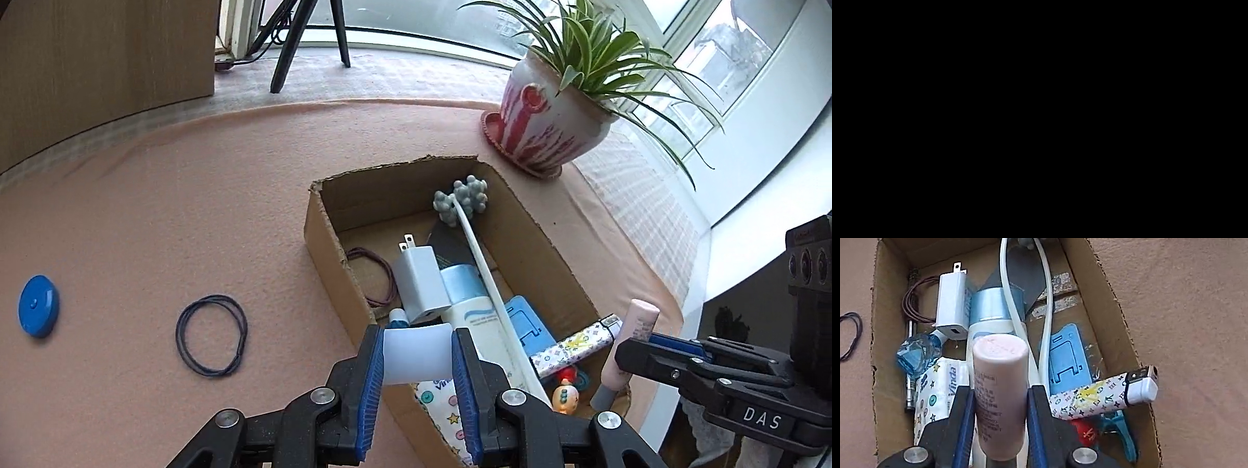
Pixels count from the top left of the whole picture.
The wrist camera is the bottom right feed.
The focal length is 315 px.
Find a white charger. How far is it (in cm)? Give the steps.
Location: (953, 304)
Opposite edges: (937, 302), (968, 306)
Span in pixels = sqrt((968 - 937)**2 + (306 - 302)**2) = 31 px
Physical span ~ 2.6 cm
Depth = focal length * physical span / span in pixels = 315 * 2.6 / 31 = 26.4 cm
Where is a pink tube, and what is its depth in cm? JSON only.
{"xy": [1000, 394], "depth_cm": 10.8}
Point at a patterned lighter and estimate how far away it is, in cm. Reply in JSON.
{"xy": [1105, 394], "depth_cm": 16.4}
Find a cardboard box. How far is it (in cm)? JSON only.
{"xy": [1105, 286], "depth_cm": 19.4}
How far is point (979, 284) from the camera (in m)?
0.288
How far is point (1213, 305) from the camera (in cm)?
22.3
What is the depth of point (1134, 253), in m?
0.264
